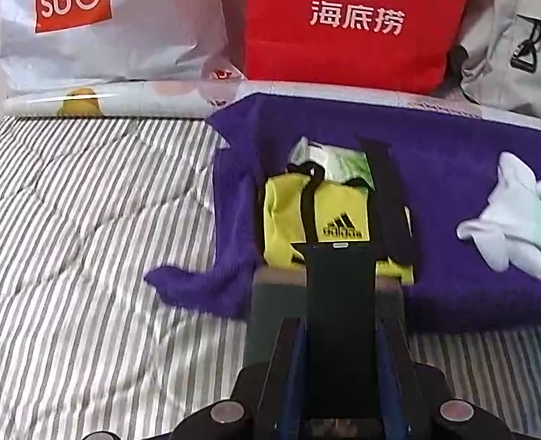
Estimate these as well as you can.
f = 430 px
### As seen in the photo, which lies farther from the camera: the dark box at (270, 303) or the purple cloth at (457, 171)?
the purple cloth

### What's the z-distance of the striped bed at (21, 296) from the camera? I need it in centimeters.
~26 centimeters

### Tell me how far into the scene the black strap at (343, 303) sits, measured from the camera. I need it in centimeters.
~12 centimeters

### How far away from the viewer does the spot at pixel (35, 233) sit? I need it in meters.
~0.30 meters

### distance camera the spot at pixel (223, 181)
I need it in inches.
~12 inches

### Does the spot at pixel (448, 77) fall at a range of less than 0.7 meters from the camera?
yes

